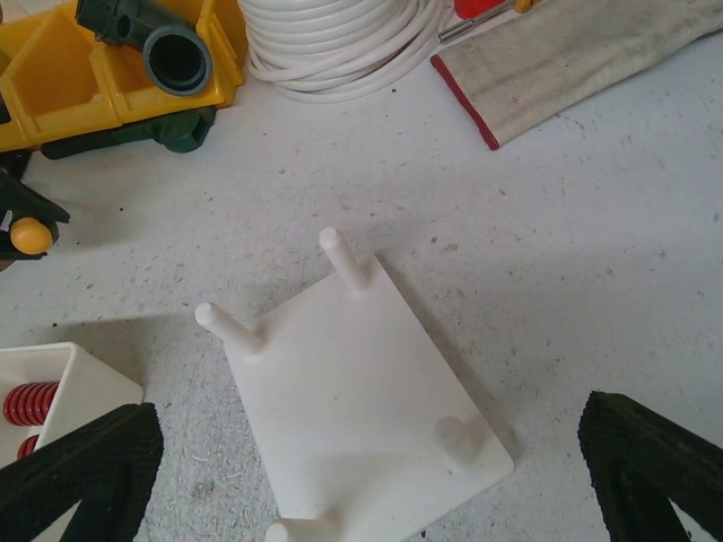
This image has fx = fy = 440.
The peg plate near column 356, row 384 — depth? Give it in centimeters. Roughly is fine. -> 26 centimeters
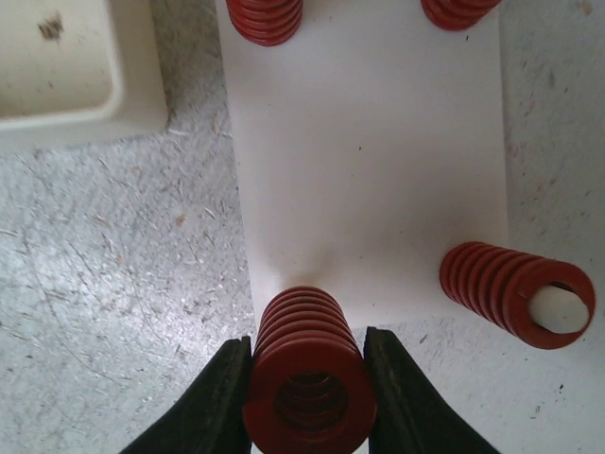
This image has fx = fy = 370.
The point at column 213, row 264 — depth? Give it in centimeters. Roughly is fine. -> 17 centimeters
